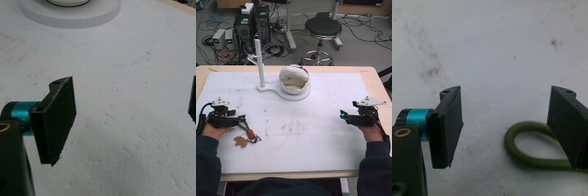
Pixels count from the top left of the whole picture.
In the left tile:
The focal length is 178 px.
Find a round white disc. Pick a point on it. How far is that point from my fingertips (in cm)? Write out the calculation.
Where the fingertips would meet: pixel (132, 108), depth ≈ 11.2 cm
Round white disc: pixel (68, 14), depth ≈ 25.3 cm
Forward = object depth - fingertip depth = 25.3 - 11.2 = 14.1 cm
Right of the fingertips ≈ -8.0 cm
Down from the fingertips ≈ -12.6 cm
Total distance = sqrt(forward^2 + right^2 + down^2) = sqrt(14.1^2 + (-8.0)^2 + (-12.6)^2) = 20.5 cm
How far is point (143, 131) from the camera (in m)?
0.167
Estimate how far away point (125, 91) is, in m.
0.195
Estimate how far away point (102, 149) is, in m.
0.153
